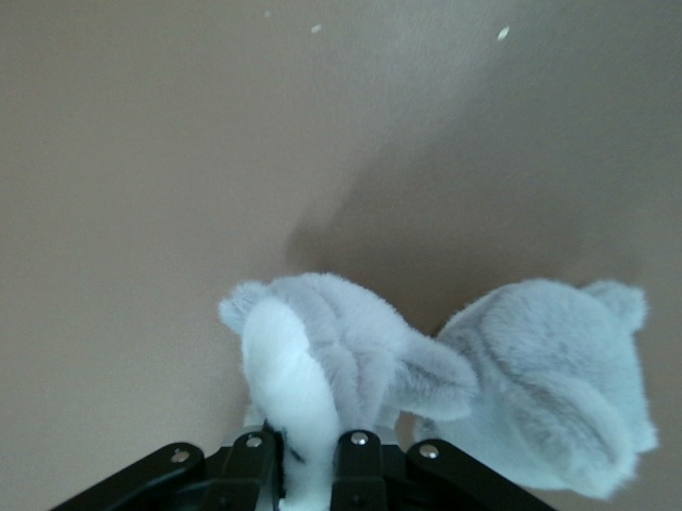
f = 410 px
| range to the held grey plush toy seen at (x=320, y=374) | 0.129 m |
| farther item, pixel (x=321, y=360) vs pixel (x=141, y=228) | pixel (x=141, y=228) |
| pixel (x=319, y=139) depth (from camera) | 0.201 m |
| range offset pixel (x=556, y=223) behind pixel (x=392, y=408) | 0.051 m |
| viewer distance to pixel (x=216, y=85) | 0.202 m |
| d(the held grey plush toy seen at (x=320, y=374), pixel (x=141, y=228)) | 0.147 m |
